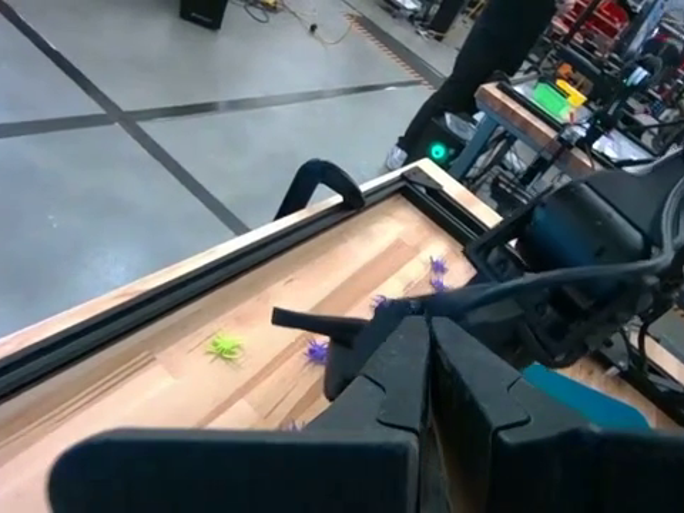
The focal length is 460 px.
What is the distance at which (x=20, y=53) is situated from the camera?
6.937ft

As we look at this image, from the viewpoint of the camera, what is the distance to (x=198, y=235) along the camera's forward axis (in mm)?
1759

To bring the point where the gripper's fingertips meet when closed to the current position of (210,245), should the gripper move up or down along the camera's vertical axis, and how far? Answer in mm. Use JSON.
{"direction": "up", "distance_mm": 59}

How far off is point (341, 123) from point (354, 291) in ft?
8.756

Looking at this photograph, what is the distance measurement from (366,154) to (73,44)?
158.2 centimetres

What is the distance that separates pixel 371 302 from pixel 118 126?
6.174 feet

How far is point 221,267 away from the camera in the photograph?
1.512ft

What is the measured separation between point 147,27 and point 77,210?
1.702 metres

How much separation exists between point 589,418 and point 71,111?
2153 mm

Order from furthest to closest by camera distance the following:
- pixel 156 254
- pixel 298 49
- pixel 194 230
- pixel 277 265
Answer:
pixel 298 49 → pixel 194 230 → pixel 156 254 → pixel 277 265

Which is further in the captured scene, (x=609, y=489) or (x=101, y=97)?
(x=101, y=97)

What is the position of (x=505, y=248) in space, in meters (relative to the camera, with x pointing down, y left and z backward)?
(-0.004, -0.091, -0.250)

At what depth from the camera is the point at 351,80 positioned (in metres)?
3.676

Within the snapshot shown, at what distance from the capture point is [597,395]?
1.562 feet

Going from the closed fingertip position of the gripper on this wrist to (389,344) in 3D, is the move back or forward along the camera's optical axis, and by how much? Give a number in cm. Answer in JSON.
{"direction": "back", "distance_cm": 2.1}

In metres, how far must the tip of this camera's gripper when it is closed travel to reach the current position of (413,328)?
0.016

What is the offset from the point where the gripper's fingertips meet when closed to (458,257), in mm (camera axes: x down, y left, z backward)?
(-19, -154, -575)

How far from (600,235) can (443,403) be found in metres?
0.179

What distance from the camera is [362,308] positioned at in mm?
517

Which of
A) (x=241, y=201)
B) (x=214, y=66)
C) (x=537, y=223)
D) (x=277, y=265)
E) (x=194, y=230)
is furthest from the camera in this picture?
(x=214, y=66)

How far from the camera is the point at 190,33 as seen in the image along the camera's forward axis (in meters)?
3.017

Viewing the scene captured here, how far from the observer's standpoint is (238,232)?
1868mm

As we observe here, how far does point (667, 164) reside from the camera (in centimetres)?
25.7

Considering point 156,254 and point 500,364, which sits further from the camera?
point 156,254

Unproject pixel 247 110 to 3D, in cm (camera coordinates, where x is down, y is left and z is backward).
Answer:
(-81.0, 51.8, -262.7)

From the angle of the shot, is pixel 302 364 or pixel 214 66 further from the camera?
pixel 214 66

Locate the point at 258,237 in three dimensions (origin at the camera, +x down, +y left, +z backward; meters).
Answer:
(-0.021, 0.088, -0.510)
